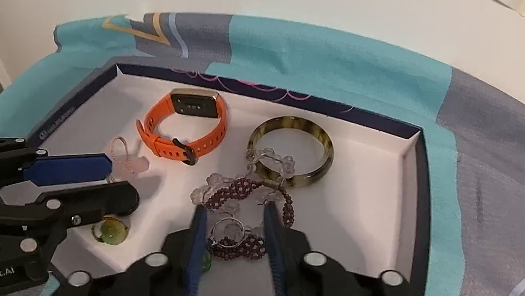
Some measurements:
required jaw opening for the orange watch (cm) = 7
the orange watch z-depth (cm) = 21
